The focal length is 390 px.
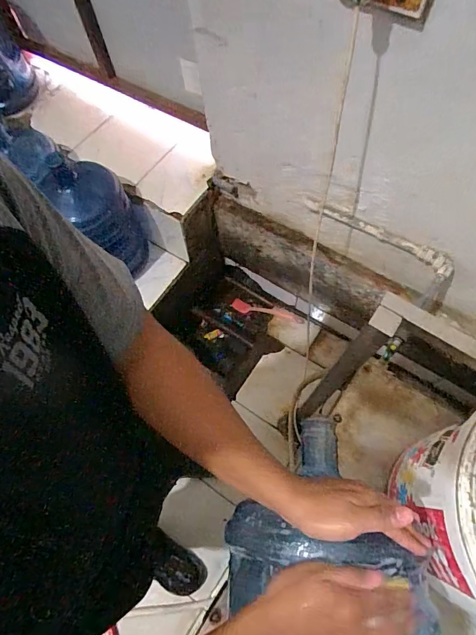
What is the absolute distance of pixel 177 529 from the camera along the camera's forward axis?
128.5cm

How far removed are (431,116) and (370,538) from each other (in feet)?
2.541

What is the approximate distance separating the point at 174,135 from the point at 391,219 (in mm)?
787

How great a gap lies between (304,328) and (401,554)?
1202 millimetres

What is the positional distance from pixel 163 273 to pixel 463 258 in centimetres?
98.7

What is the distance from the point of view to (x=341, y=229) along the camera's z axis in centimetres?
111.7

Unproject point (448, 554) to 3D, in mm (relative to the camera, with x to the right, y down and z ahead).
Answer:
(249, 280, 460)

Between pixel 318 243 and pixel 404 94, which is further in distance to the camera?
pixel 318 243

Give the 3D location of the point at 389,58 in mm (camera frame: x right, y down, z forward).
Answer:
(278, -475, 712)

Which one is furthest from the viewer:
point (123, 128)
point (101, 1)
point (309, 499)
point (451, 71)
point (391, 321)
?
point (123, 128)

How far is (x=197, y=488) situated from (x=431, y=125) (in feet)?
4.108

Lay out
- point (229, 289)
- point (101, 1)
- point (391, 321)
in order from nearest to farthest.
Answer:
point (391, 321) < point (101, 1) < point (229, 289)

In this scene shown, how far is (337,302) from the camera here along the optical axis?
1375mm

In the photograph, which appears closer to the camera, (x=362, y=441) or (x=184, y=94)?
(x=362, y=441)

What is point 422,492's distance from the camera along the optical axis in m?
0.525

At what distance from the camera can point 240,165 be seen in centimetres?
114.9

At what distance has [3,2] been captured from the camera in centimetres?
125.3

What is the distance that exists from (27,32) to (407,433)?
165.1cm

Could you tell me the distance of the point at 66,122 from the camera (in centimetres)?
146.8

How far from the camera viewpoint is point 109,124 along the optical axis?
56.04 inches

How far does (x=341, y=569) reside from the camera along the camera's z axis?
391 millimetres

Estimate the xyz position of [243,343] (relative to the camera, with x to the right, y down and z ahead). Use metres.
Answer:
(0.022, 0.110, 1.636)

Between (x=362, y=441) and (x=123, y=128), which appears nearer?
(x=362, y=441)
